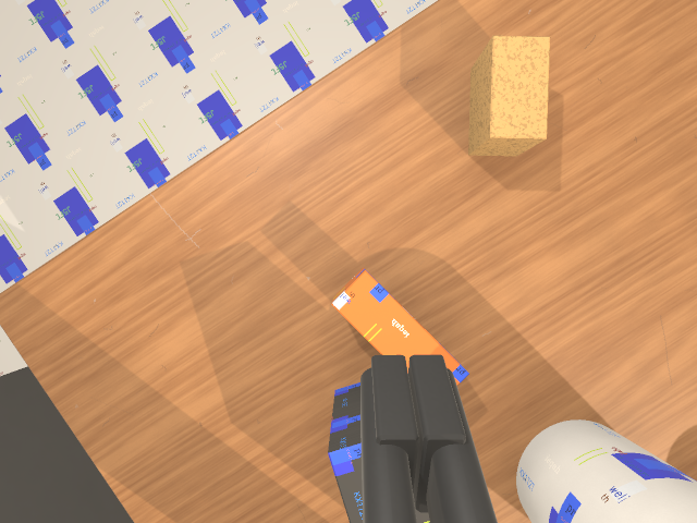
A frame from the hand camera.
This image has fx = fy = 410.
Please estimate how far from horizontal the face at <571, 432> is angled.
87°
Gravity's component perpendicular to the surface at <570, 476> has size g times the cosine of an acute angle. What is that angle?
88°
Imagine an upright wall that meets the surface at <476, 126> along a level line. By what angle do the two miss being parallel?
0°
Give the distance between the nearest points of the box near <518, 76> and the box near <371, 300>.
11.0 cm
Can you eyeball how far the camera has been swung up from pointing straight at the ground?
1°
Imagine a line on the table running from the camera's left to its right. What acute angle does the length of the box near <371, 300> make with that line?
45°
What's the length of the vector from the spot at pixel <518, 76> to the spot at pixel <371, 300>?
16.1 cm
